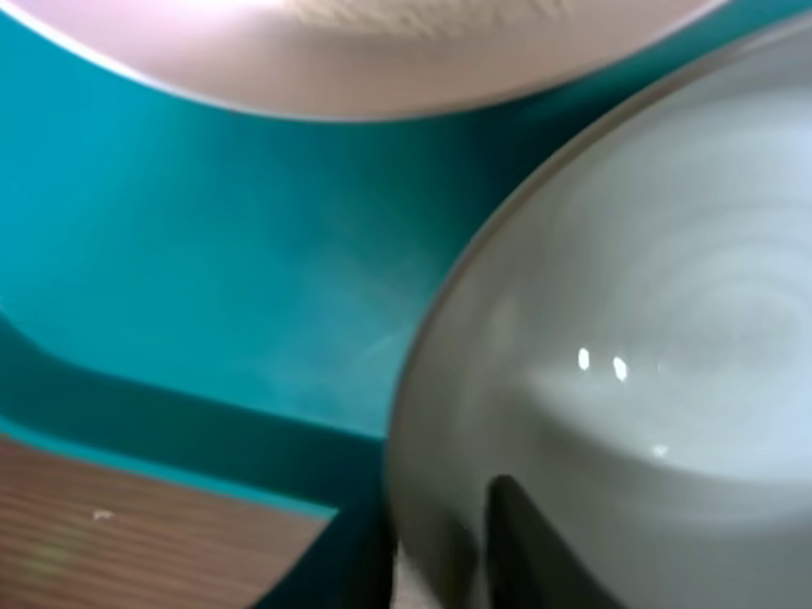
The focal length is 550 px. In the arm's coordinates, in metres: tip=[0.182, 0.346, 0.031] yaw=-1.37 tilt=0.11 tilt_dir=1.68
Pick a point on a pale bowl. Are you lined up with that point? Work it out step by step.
Pale bowl: pixel (714, 322)
Where the gripper would land: (455, 391)
Offset right in the picture ≈ 0.050 m
Offset up in the picture ≈ 0.025 m
Picture right, in the arm's axes = (cos(yaw), sin(yaw)) = (cos(-1.37), sin(-1.37)) = (0.199, -0.980)
Picture up, in the arm's axes = (-sin(yaw), cos(yaw)) = (0.980, 0.199)
Move = offset right * picture right + offset up * picture up = 0.050 * (0.199, -0.980) + 0.025 * (0.980, 0.199) = (0.034, -0.044) m
Goal = tip + move = (0.182, 0.346) + (0.034, -0.044) = (0.216, 0.302) m
Distance to move = sqrt(0.034^2 + (-0.044)^2) = 0.056 m
Lined up (within 0.02 m)? 0.056 >= 0.02, so no
